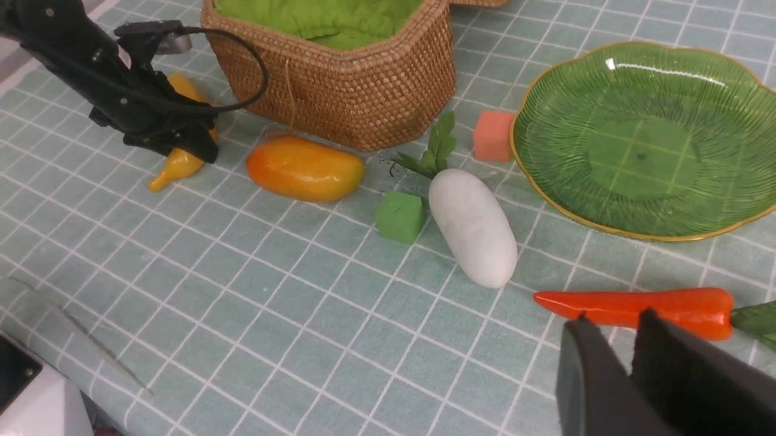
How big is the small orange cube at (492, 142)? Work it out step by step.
Real size ≈ 5.0 cm
Edges: (491, 160), (495, 111)
Size in pixels = √((495 − 491)² + (160 − 111)²) = 49 px
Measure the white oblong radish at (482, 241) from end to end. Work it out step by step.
Real size ≈ 11.9 cm
Edges: (444, 170), (505, 283)
Size in pixels = √((505 − 444)² + (283 − 170)²) = 128 px
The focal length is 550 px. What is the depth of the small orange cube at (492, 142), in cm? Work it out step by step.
Depth = focal length × real size / size in pixels = 550 × 5.0 / 49 = 56.1 cm
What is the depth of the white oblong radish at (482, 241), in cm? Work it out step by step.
Depth = focal length × real size / size in pixels = 550 × 11.9 / 128 = 51.1 cm
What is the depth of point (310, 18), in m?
0.68
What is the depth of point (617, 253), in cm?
48.7
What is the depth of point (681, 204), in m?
0.51
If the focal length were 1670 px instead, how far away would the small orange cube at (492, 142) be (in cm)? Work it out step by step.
Depth = focal length × real size / size in pixels = 1670 × 5.0 / 49 = 170.4 cm
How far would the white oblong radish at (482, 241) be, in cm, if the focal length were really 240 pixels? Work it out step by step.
Depth = focal length × real size / size in pixels = 240 × 11.9 / 128 = 22.3 cm
